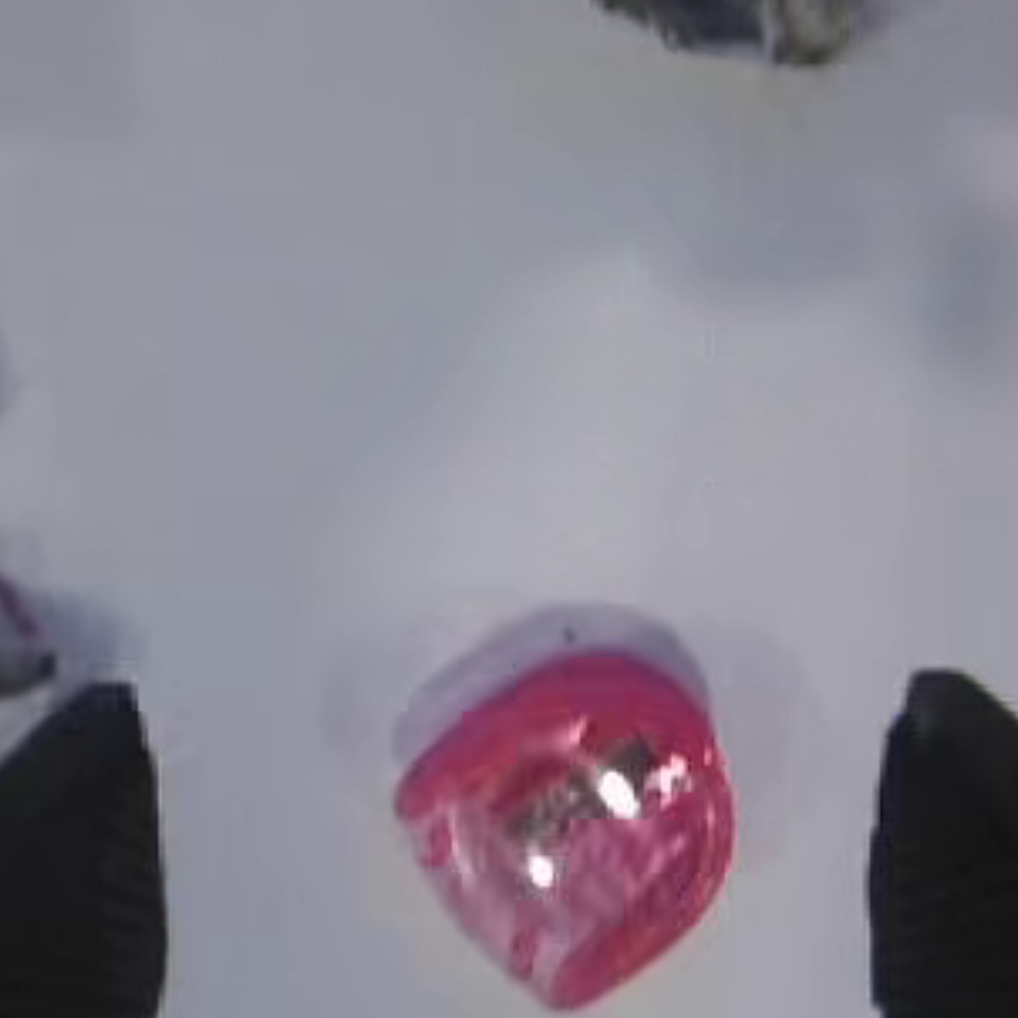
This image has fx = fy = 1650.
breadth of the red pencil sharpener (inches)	1.6
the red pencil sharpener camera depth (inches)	8.2
